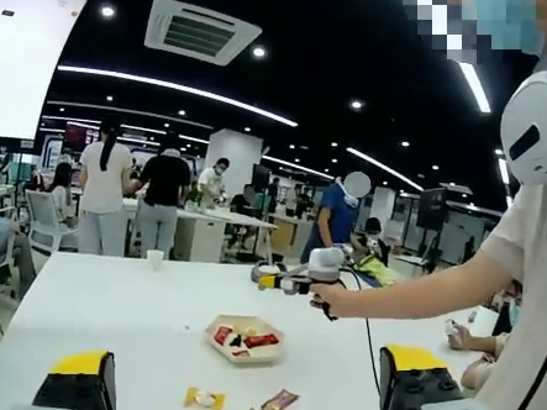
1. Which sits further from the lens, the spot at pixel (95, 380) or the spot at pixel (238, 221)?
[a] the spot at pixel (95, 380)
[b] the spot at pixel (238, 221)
[b]
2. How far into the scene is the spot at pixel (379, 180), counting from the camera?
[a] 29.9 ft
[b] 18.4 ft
[b]
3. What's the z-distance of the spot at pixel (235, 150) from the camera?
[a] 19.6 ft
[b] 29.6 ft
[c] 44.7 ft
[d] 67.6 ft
[a]
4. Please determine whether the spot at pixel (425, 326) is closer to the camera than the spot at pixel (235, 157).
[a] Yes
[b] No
[a]
